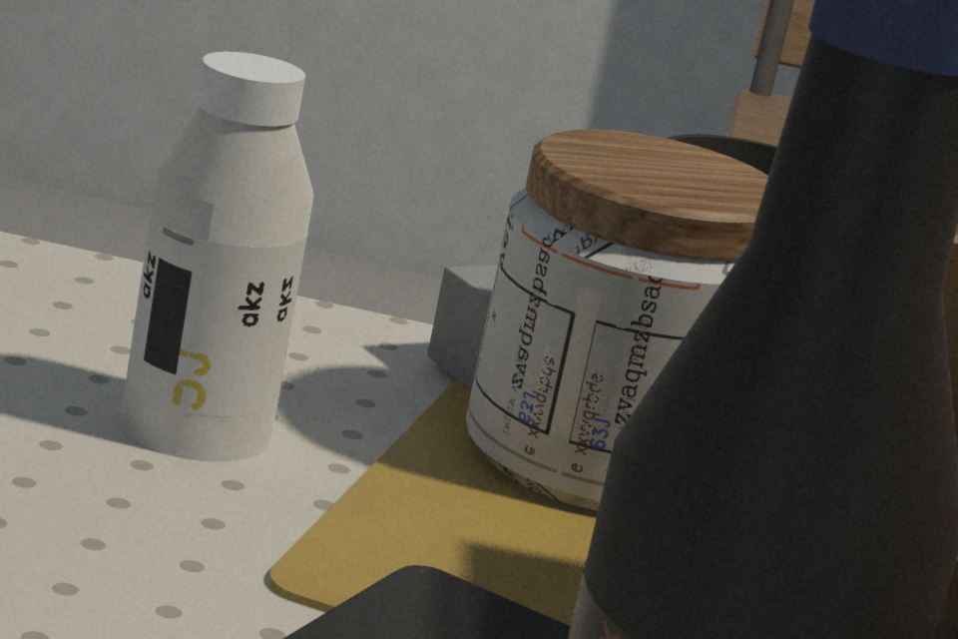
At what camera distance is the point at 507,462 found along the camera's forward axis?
68.2 cm

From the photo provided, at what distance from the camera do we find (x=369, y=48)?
3.219 metres

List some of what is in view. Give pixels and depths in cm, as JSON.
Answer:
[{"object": "bottle", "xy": [222, 267], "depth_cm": 64.3}]

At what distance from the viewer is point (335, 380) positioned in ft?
2.438

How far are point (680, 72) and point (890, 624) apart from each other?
9.334 feet

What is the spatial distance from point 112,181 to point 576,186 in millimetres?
2757

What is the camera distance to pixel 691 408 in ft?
1.165

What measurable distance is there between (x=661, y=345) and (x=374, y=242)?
266.8 cm

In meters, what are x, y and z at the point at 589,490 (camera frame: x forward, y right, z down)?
(0.671, 0.033, 0.052)

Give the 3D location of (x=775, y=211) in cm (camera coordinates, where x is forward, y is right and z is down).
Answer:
(35.0, 4.7, -1.7)

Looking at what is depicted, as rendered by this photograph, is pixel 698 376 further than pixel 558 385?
No

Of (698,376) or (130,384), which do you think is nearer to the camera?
(698,376)

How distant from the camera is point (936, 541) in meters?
0.355

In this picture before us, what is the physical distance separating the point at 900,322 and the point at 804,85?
40 mm

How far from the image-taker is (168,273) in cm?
64.9

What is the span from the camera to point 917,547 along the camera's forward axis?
0.352m

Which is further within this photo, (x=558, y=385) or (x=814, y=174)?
(x=558, y=385)

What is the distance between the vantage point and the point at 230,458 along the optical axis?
0.668 meters
